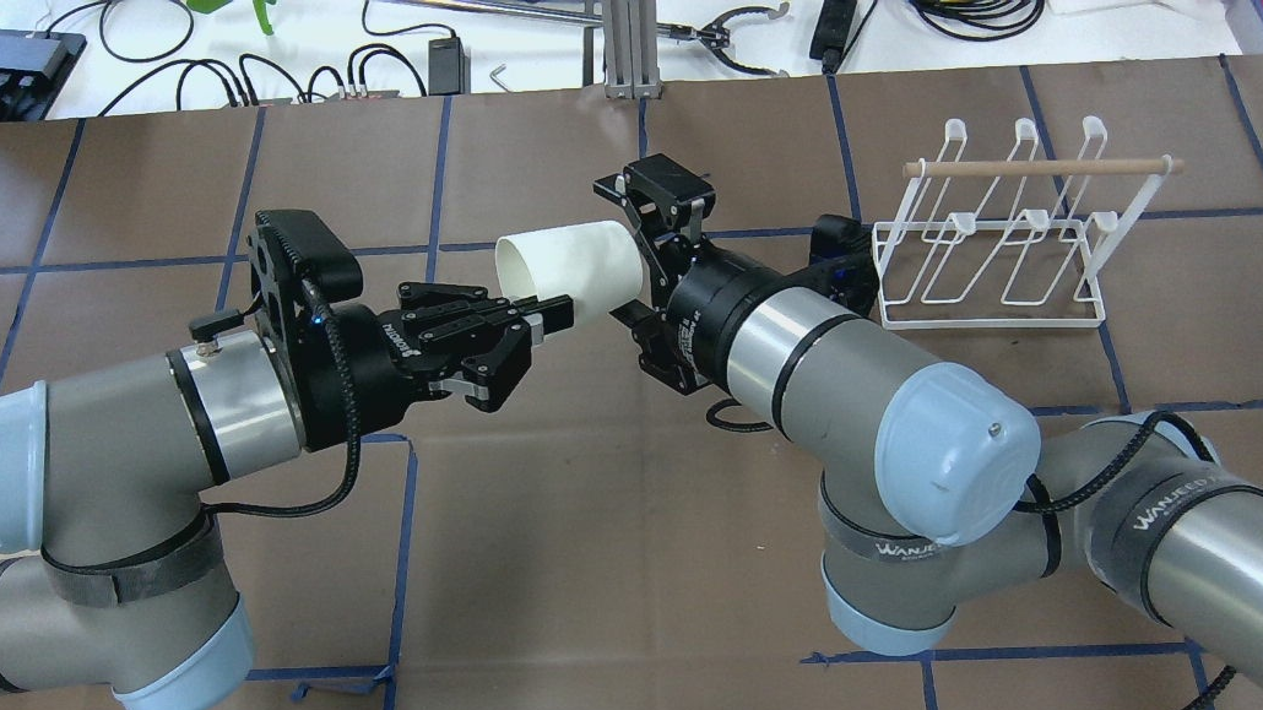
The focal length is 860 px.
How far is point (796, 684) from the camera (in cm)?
77.1
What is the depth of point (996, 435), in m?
0.373
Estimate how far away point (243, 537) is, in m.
0.860
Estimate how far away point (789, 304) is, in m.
0.455
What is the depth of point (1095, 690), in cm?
75.8
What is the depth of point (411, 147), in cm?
105.7
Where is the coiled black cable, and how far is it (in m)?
(969, 20), 1.208 m
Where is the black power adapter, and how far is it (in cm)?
(446, 60), 121.6 cm
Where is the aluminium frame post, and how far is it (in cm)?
(630, 66), 102.7 cm
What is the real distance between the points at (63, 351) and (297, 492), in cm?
35.0
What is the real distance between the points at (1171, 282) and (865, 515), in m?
0.708
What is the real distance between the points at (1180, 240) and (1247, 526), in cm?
70.4
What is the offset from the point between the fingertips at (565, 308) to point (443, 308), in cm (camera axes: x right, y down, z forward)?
-7.2, 0.6, -3.7
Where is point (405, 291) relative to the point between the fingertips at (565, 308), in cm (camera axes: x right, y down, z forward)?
-10.2, -0.9, -1.2
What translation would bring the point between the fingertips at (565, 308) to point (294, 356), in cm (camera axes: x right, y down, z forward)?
-13.0, 4.4, -12.3
